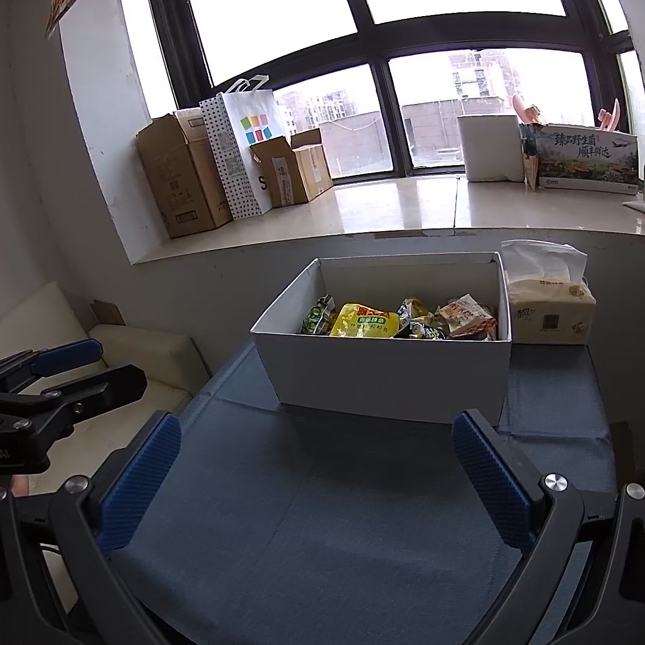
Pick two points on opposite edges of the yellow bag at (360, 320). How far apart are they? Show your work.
Real span ≈ 8.5 cm
Opposite edges: (335, 319), (400, 322)
Apparent span = √((400 − 335)² + (322 − 319)²) = 65 px
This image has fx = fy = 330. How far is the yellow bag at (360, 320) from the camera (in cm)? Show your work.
Distance = focal length × real span / apparent span = 330 × 8.5 / 65 = 43.2 cm
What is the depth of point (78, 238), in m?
1.00
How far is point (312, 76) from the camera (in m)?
0.90
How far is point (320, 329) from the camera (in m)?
0.44
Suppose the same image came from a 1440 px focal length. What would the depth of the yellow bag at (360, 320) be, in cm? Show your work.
Distance = focal length × real span / apparent span = 1440 × 8.5 / 65 = 188.3 cm
